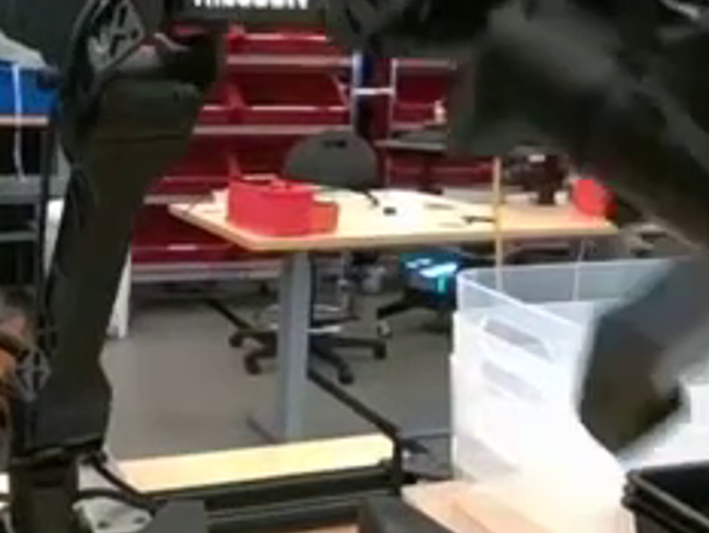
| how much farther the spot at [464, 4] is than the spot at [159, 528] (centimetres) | 28 |
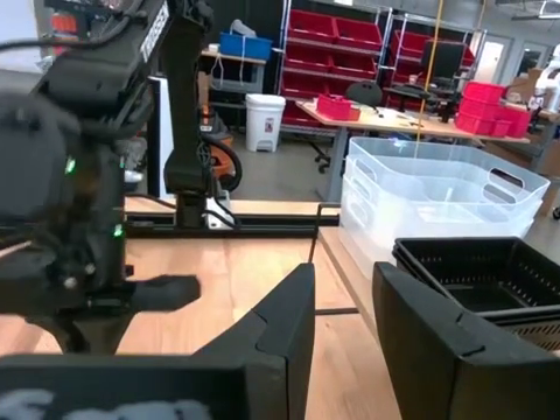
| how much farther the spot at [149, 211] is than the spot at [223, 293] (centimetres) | 18 |
